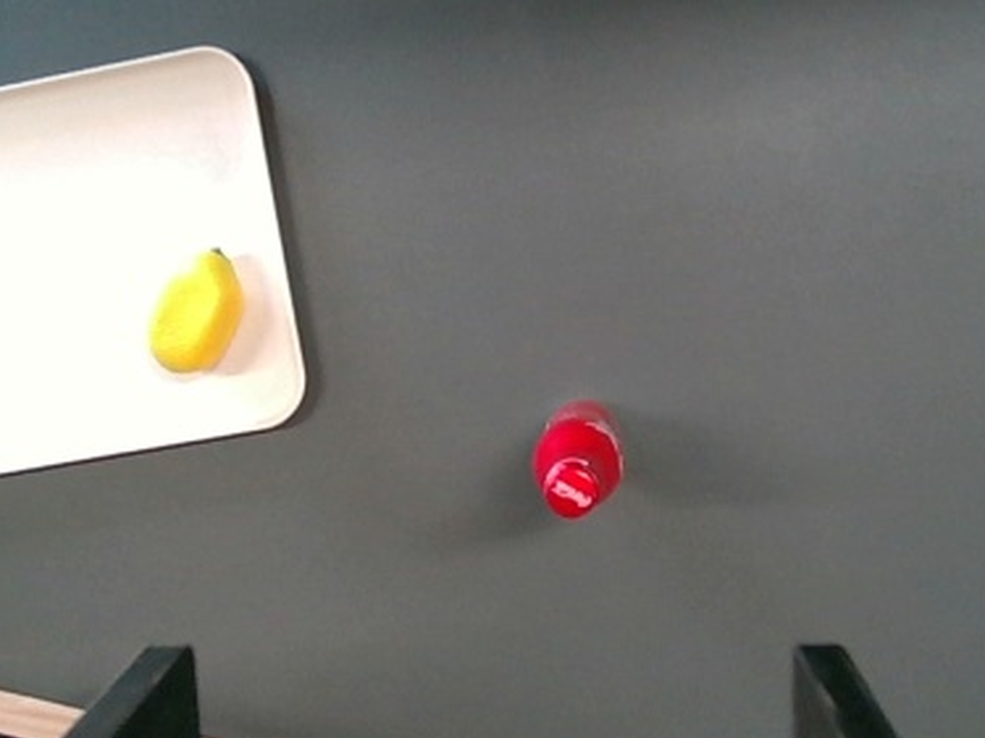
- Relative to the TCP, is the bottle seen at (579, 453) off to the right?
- yes
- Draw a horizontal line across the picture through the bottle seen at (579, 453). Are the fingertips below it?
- yes
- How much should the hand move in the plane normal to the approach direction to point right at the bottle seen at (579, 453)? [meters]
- 0.025m right / 0.072m down
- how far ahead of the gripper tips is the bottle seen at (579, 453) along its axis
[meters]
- 0.395m
